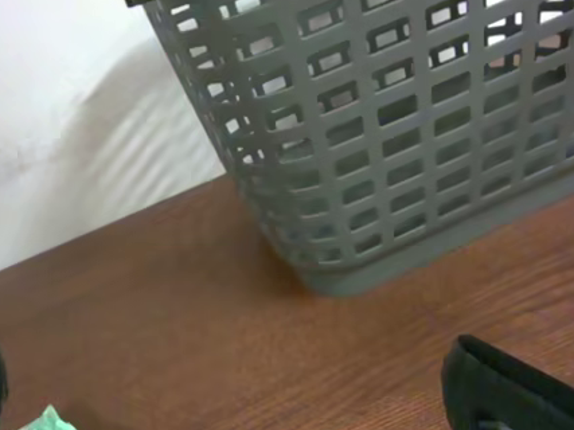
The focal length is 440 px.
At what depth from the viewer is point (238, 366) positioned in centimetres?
32.6

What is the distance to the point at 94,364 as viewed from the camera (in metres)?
0.36

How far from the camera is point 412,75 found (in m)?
0.26

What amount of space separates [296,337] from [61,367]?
21.8 centimetres

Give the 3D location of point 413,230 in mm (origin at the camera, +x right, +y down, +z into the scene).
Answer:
(90, 11, 329)

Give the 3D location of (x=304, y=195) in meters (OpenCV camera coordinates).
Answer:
(0.010, -0.012, 0.282)

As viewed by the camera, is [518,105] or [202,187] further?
[202,187]

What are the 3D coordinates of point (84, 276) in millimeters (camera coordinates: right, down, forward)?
(-244, 74, 499)

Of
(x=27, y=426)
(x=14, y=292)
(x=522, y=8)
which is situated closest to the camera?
(x=522, y=8)

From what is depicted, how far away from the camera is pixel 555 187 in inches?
14.72

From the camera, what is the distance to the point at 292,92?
23.7cm

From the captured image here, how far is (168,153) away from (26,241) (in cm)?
23.4

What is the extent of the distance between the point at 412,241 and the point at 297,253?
8.6 cm

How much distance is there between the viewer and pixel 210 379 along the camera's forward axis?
1.054 ft

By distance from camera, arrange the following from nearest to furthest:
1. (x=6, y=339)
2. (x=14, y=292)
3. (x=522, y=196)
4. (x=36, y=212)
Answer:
1. (x=522, y=196)
2. (x=6, y=339)
3. (x=14, y=292)
4. (x=36, y=212)

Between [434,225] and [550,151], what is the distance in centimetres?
10.1

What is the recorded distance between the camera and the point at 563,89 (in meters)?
0.31

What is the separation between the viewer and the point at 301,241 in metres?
0.31

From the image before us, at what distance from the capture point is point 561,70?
0.32 m

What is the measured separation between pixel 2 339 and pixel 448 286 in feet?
1.45

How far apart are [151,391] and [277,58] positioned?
258 millimetres

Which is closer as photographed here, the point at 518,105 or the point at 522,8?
the point at 522,8

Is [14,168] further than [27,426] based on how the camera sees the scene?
Yes
